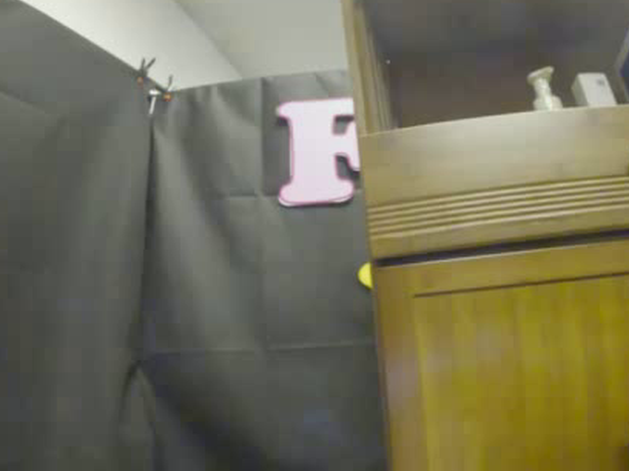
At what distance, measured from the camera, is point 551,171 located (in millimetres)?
188

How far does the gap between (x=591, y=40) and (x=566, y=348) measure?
13.58 inches

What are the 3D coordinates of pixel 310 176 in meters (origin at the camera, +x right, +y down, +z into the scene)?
(-0.005, -0.073, 0.526)

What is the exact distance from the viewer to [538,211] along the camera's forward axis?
18.5 centimetres

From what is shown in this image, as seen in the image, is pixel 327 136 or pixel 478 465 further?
pixel 327 136

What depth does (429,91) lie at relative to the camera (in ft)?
1.312

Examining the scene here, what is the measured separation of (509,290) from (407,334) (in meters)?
0.045

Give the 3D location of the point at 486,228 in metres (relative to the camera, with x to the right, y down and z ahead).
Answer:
(0.068, -0.004, 0.189)

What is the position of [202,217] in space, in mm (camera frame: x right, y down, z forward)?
(-125, -24, 541)

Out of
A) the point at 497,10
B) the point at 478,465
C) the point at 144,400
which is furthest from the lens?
the point at 144,400

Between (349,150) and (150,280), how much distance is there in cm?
27.5

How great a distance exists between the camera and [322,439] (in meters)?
0.438

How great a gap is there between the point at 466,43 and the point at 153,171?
15.45 inches

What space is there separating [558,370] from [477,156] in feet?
0.346

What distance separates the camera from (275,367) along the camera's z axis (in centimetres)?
47.1

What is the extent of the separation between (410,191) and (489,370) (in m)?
0.089

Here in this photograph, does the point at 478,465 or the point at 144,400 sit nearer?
the point at 478,465

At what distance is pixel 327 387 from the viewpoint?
0.454m

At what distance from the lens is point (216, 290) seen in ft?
1.676

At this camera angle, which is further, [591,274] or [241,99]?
[241,99]

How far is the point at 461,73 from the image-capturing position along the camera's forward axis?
1.303 feet

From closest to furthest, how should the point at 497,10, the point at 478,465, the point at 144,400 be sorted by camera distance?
the point at 478,465
the point at 497,10
the point at 144,400

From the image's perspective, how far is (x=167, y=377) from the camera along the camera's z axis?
497 millimetres
